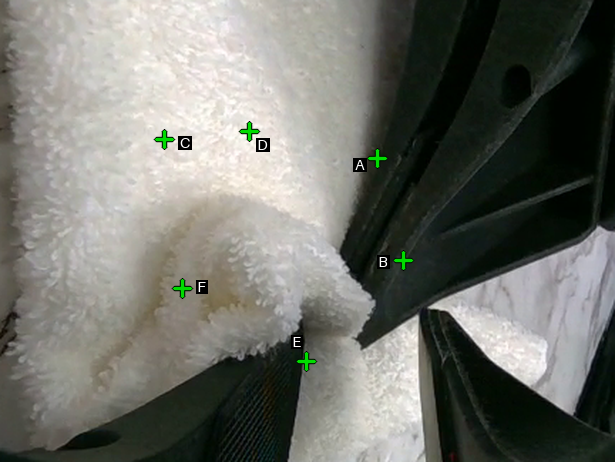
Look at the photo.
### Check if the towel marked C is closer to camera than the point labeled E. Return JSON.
{"result": true}

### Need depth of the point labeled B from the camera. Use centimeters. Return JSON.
{"result_cm": 15.9}

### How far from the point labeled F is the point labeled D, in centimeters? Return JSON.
{"result_cm": 3.6}

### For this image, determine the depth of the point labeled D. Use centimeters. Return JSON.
{"result_cm": 13.1}

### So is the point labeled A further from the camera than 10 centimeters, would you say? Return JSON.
{"result": true}

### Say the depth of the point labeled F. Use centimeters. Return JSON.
{"result_cm": 11.7}

